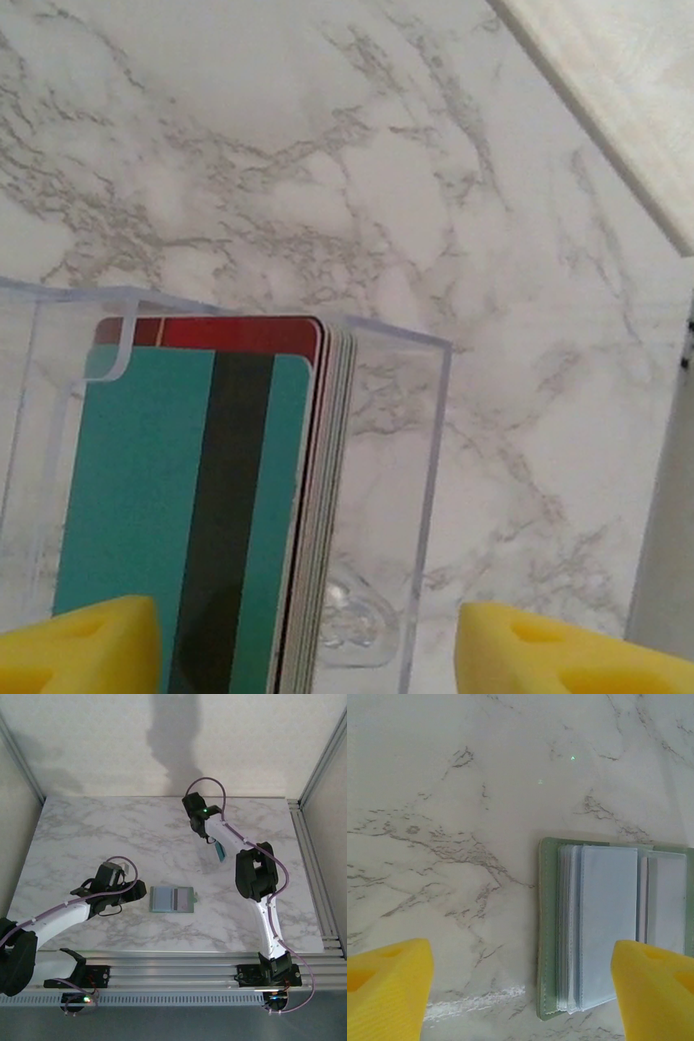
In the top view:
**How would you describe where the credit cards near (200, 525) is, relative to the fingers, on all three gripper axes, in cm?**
Left: 1.6 cm, then up: 1.3 cm, then forward: 0.7 cm.

